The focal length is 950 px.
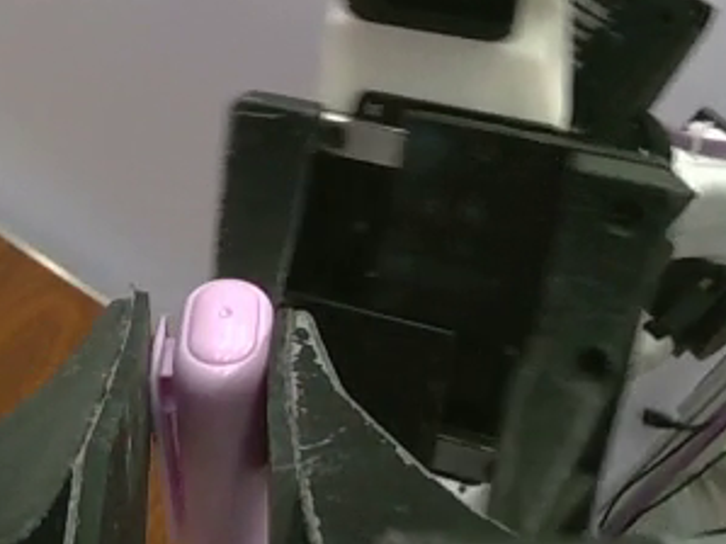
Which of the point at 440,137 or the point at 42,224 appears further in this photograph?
the point at 42,224

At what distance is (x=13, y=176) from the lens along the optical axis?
87.3 cm

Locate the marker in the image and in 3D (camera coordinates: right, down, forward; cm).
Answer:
(224, 523), at (-2.1, 3.8, 14.8)

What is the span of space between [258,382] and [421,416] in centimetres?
10.4

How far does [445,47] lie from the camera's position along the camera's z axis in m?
0.224

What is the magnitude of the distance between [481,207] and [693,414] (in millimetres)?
744

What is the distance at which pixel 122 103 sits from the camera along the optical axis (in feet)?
2.730

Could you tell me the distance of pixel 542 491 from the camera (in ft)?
0.662

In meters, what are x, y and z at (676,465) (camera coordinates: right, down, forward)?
(0.281, 0.172, 0.913)

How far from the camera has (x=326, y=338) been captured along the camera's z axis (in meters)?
0.226

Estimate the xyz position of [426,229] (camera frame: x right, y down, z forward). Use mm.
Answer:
(14, -10, 219)

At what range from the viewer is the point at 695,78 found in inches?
30.20

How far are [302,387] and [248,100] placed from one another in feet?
0.377

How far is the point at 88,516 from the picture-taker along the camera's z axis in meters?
0.094

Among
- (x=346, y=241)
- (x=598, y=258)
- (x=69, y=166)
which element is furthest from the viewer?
(x=69, y=166)

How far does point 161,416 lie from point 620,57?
7.54 inches

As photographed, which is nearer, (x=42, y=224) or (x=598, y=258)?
(x=598, y=258)

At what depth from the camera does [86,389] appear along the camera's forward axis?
104 mm
